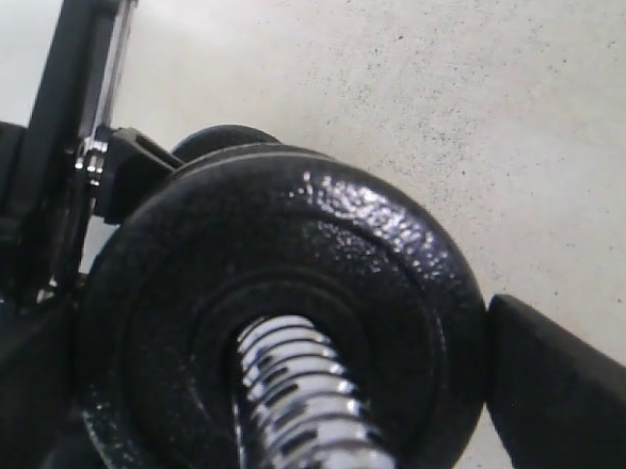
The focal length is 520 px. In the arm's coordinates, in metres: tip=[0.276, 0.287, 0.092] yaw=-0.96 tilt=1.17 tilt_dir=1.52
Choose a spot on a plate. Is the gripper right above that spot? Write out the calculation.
Plate: at (275, 277)
Going straight down, the gripper lands at: (282, 329)
Offset right in the picture ≈ 0.013 m
Offset up in the picture ≈ 0.010 m
Picture right, in the arm's axes = (cos(yaw), sin(yaw)) = (cos(-0.96), sin(-0.96)) = (0.574, -0.819)
Picture up, in the arm's axes = (-sin(yaw), cos(yaw)) = (0.819, 0.574)
Move = offset right × picture right + offset up × picture up = 0.013 × (0.574, -0.819) + 0.010 × (0.819, 0.574) = (0.016, -0.005) m
New position = tip + move = (0.276, 0.287) + (0.016, -0.005) = (0.292, 0.282) m
Distance to move = √(0.016² + (-0.005)²) = 0.017 m
Lined up (within 0.02 m)? 0.017 < 0.02, so yes
